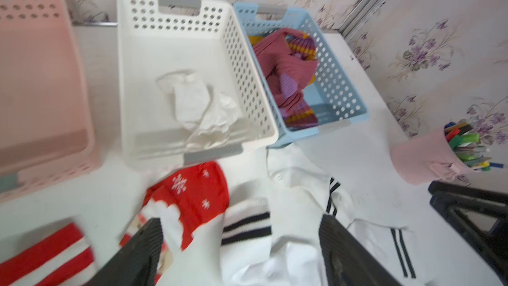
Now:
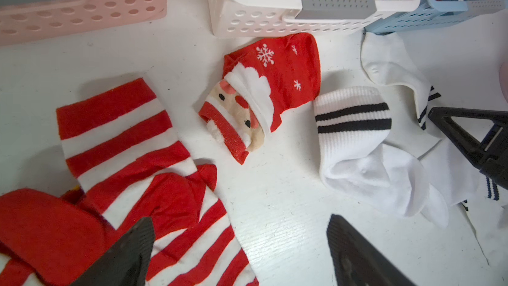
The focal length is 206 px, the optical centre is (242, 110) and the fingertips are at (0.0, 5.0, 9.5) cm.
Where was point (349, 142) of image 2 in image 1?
[241, 252]
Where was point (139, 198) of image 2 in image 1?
out of view
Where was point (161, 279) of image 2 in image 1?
out of view
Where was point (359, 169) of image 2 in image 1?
[265, 273]
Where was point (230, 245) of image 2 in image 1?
out of view
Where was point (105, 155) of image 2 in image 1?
out of view
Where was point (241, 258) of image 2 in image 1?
out of view
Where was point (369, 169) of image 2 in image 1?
[274, 270]
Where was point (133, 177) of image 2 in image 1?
out of view
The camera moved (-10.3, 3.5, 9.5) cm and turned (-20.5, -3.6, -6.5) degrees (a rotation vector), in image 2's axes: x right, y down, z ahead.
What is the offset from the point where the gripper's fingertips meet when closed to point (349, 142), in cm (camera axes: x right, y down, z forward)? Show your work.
Match in image 1: (241, 252)
Lens distortion: small
With the camera's turn undone = (241, 252) rotated by (20.5, 3.6, 6.5) degrees = (243, 162)
Parallax in x = 243 - 349 = -106 px
Pixels from centre = 243 - 242 = 1 px
Depth = (focal length × move right - pixels from centre × move ahead) / parallax = (206 × (-10.3) - 1 × 9.5) / (-106) = (-2121.8 - 9.5) / (-106) = -2131.3 / (-106) = 20.1 cm
Right of the camera ≈ 10.5 cm
Down from the camera ≈ 2.9 cm
From the fingertips = (right, down, depth) - fingertips = (10.5, 2.9, 20.1) - (0.0, 5.0, 9.5) = (10.5, -2.1, 10.6) cm
Would closing now pinch that exact spot? no
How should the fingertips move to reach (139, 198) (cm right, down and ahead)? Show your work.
Match in image 1: out of view, so can't triangulate
Estimated depth ≈ 15.7 cm
Right of the camera ≈ -7.9 cm
Down from the camera ≈ 6.3 cm
From the fingertips = (right, down, depth) - fingertips = (-7.9, 6.3, 15.7) - (0.0, 5.0, 9.5) = (-7.9, 1.3, 6.2) cm
Would closing now pinch that exact spot? no
